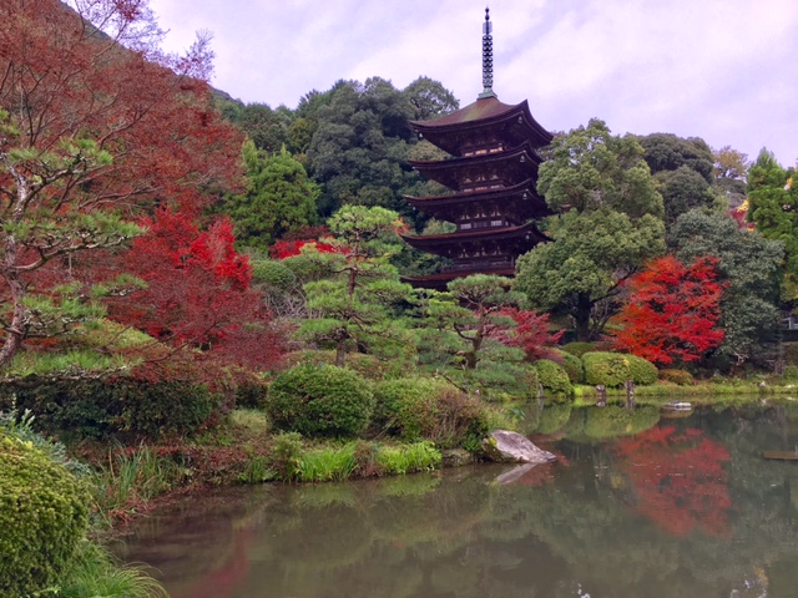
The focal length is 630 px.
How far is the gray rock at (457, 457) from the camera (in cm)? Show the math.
Edges: (441, 459), (473, 457)
Physical size ~ 40.6 cm
Apparent size = sqrt((473 - 441)**2 + (459 - 457)**2) = 32 px
Distance = focal length * physical size / apparent size = 630 * 40.6 / 32 = 799.3 cm
